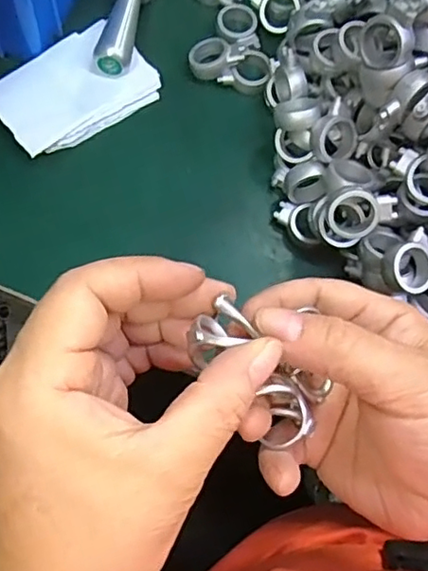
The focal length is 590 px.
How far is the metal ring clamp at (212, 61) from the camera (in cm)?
36.1
